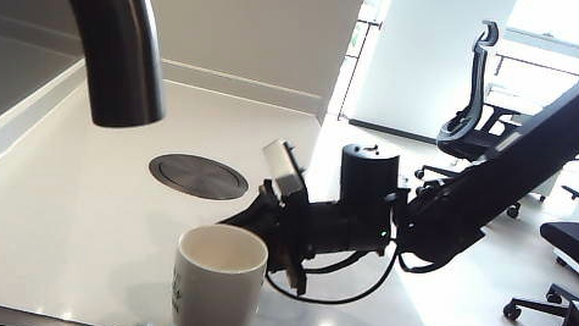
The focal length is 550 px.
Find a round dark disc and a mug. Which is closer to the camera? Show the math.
Round dark disc: at (198, 177), depth ≈ 90.3 cm
Mug: at (216, 287), depth ≈ 49.1 cm
Depths: 49.1 < 90.3
Closer to the camera: mug
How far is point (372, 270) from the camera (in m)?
0.749
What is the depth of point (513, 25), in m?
4.259
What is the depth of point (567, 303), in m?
2.439
